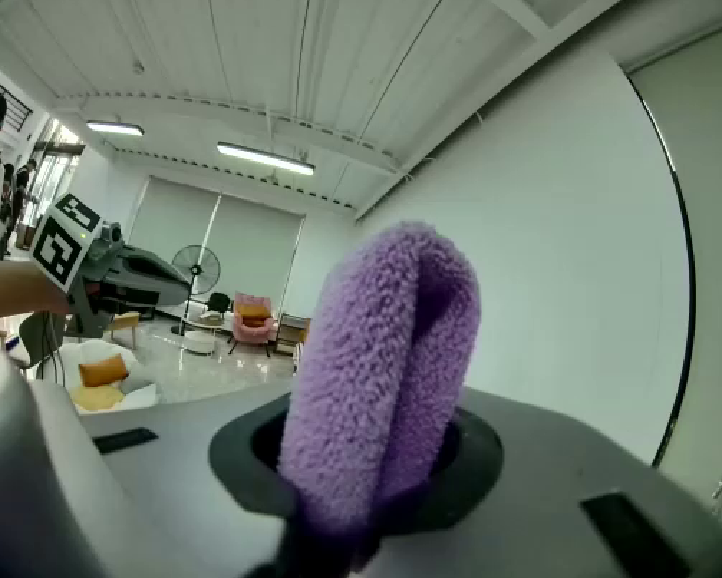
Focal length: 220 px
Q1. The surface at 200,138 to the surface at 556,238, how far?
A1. approximately 405 cm

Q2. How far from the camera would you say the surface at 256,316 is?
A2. approximately 317 cm

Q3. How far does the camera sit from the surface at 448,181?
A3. approximately 158 cm

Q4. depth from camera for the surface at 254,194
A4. approximately 357 cm

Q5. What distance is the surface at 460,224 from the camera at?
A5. approximately 137 cm

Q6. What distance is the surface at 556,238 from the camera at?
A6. approximately 72 cm

